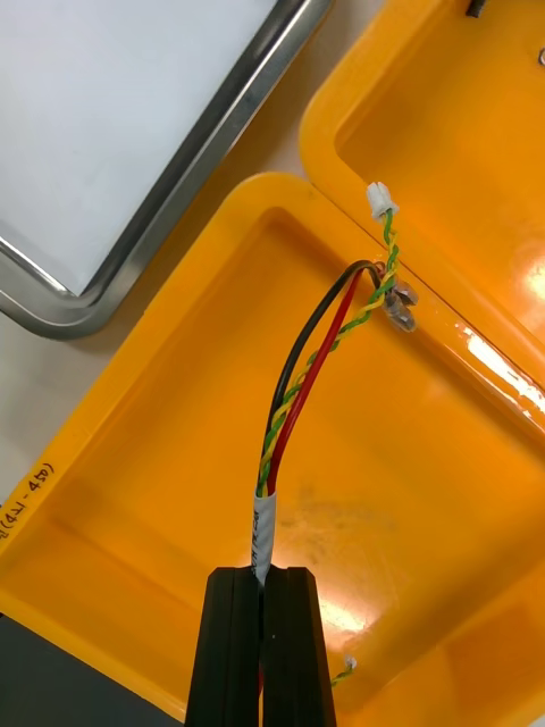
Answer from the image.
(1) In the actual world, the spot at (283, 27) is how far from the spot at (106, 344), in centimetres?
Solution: 20.4 cm.
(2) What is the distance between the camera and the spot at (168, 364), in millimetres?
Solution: 288 mm.
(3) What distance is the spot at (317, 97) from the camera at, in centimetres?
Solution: 18.2 cm.
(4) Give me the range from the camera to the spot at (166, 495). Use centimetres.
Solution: 31.7 cm.
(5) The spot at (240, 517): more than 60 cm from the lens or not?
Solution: No.
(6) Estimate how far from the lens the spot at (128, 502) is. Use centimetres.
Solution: 32.0 cm.
